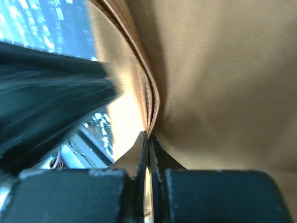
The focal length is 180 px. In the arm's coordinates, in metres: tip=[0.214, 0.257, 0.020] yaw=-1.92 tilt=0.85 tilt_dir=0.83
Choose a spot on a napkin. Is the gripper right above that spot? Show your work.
Napkin: pixel (222, 84)
Where the gripper would land: (151, 135)
Gap right in the picture ~ 0.050 m
Gap up in the picture ~ 0.061 m
Picture right, in the arm's axes = (cos(yaw), sin(yaw)) = (cos(-1.92), sin(-1.92)) = (-0.342, -0.940)
Picture up, in the arm's axes = (-sin(yaw), cos(yaw)) = (0.940, -0.342)
Move = gap right * picture right + gap up * picture up = 0.050 * (-0.342, -0.940) + 0.061 * (0.940, -0.342) = (0.040, -0.068) m
New position = tip + move = (0.214, 0.257) + (0.040, -0.068) = (0.254, 0.189) m
Length of the move = sqrt(0.040**2 + (-0.068)**2) = 0.079 m
Lined up (within 0.02 m)? 0.079 >= 0.02, so no
